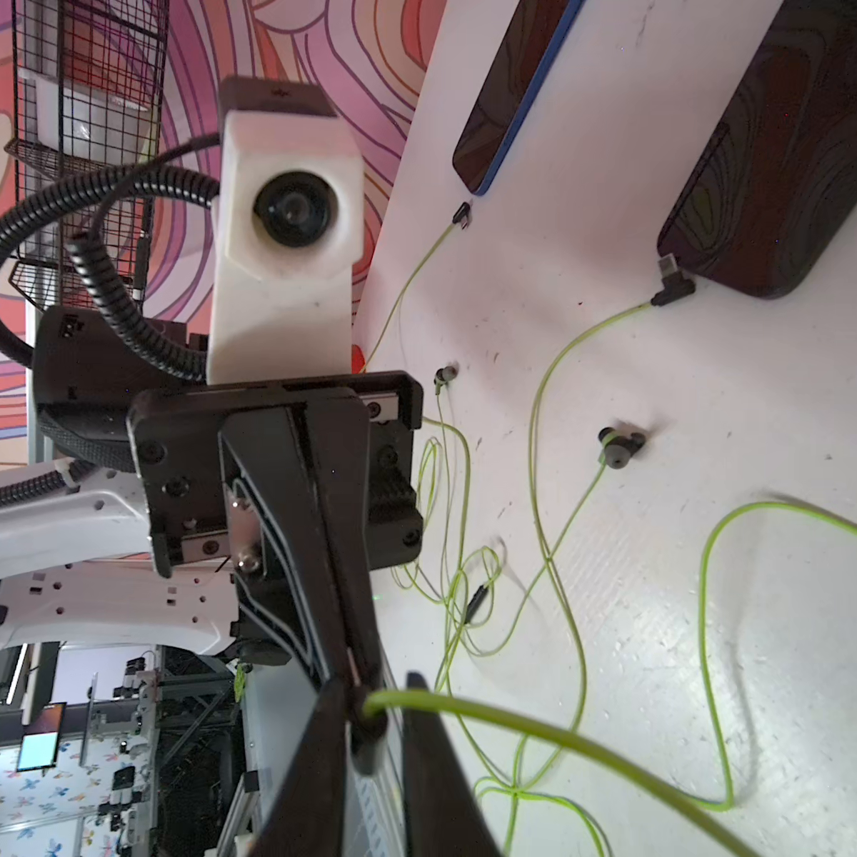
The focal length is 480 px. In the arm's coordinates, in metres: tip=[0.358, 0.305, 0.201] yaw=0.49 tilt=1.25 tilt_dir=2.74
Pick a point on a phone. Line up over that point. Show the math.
Phone: at (850, 66)
Where the gripper would land: (832, 669)
Error right in the image ≈ 0.067 m
Error up in the image ≈ 0.204 m
Image right, in the arm's axes = (cos(yaw), sin(yaw)) = (cos(0.49), sin(0.49)) = (0.882, 0.471)
Image up, in the arm's axes = (-sin(yaw), cos(yaw)) = (-0.471, 0.882)
Move = error right × image right + error up × image up = 0.067 × (0.882, 0.471) + 0.204 × (-0.471, 0.882) = (-0.037, 0.211) m
New position = tip + move = (0.358, 0.305) + (-0.037, 0.211) = (0.321, 0.516) m
Length of the move = √((-0.037)² + 0.211²) = 0.214 m
Lined up before the move (within 0.02 m)? 0.214 ≥ 0.02, so no
